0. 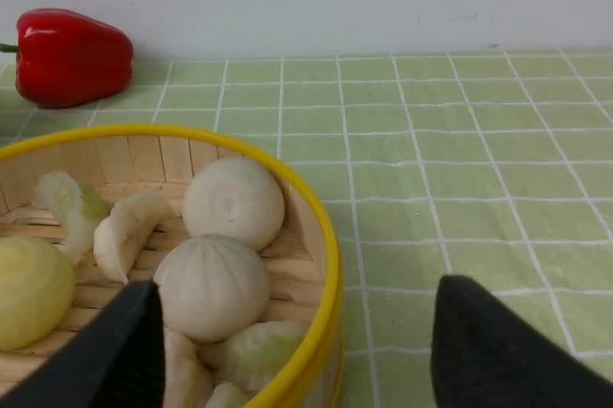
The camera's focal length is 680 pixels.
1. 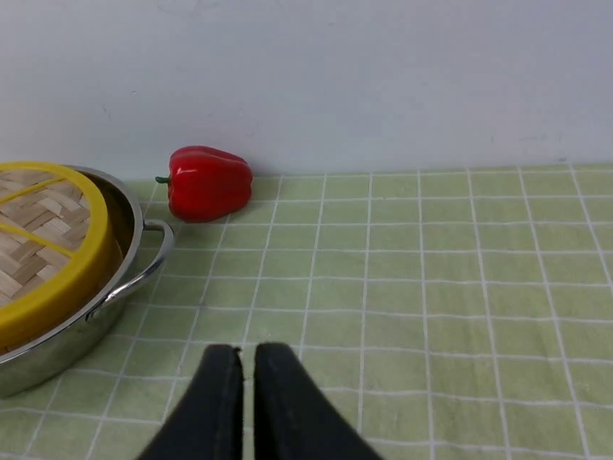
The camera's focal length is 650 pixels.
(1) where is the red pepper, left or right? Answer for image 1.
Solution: left
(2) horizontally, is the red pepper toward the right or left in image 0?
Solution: left
